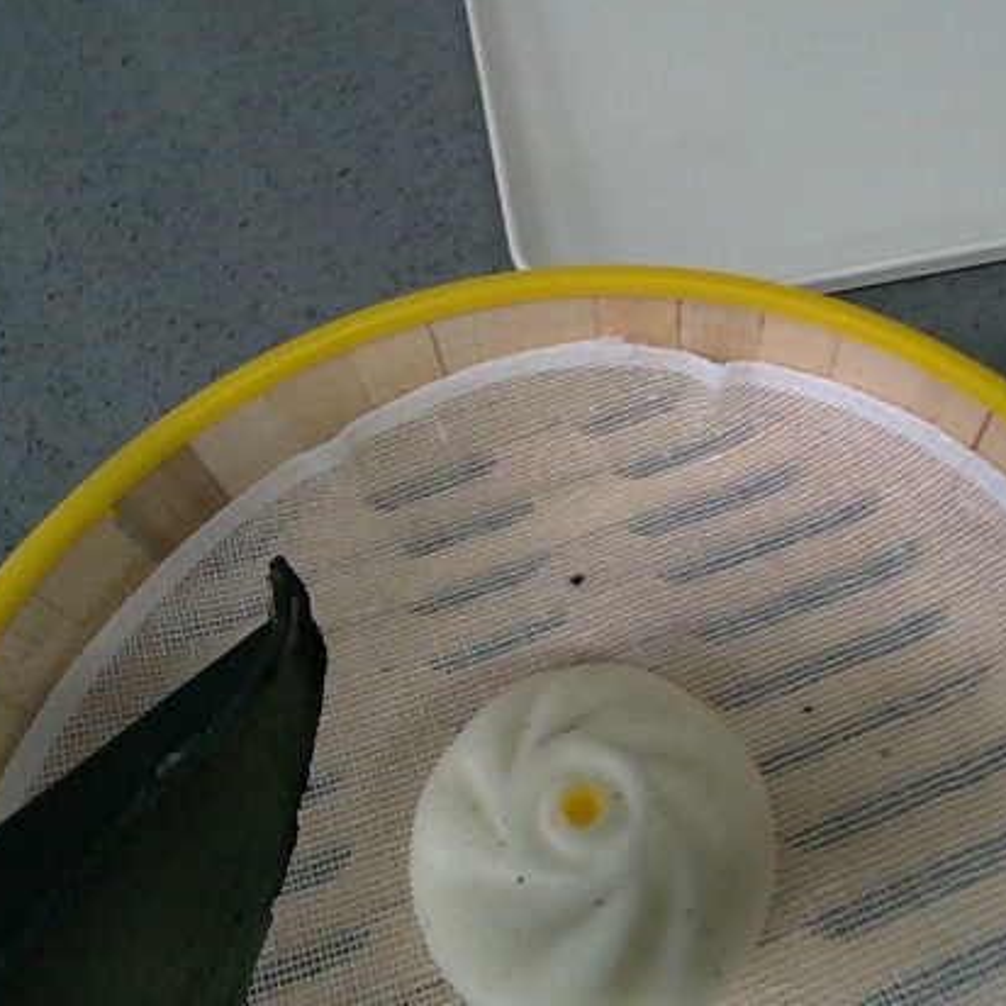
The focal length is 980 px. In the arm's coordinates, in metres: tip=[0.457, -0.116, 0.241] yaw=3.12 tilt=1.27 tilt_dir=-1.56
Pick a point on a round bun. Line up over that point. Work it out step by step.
Round bun: at (593, 829)
Spot straight below the gripper: (711, 839)
Error right in the picture ≈ -0.017 m
Error up in the picture ≈ 0.000 m
Picture right, in the arm's axes = (cos(yaw), sin(yaw)) = (cos(3.12), sin(3.12)) = (-1.000, 0.022)
Picture up, in the arm's axes = (-sin(yaw), cos(yaw)) = (-0.022, -1.000)
Move = error right × picture right + error up × picture up = -0.017 × (-1.000, 0.022) + 0.000 × (-0.022, -1.000) = (0.017, 0.000) m
New position = tip + move = (0.457, -0.116) + (0.017, 0.000) = (0.474, -0.116) m
Length of the move = √(0.017² + 0.000²) = 0.017 m
Already lined up (within 0.02 m)? 0.017 < 0.02, so yes
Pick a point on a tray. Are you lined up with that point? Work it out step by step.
Tray: at (819, 62)
Spot straight below the gripper: (711, 839)
Error right in the picture ≈ 0.050 m
Error up in the picture ≈ 0.270 m
Picture right, in the arm's axes = (cos(yaw), sin(yaw)) = (cos(3.12), sin(3.12)) = (-1.000, 0.022)
Picture up, in the arm's axes = (-sin(yaw), cos(yaw)) = (-0.022, -1.000)
Move = error right × picture right + error up × picture up = 0.050 × (-1.000, 0.022) + 0.270 × (-0.022, -1.000) = (-0.056, -0.269) m
New position = tip + move = (0.457, -0.116) + (-0.056, -0.269) = (0.401, -0.385) m
Length of the move = √((-0.056)² + (-0.269)²) = 0.275 m
Lined up (within 0.02 m)? 0.275 ≥ 0.02, so no
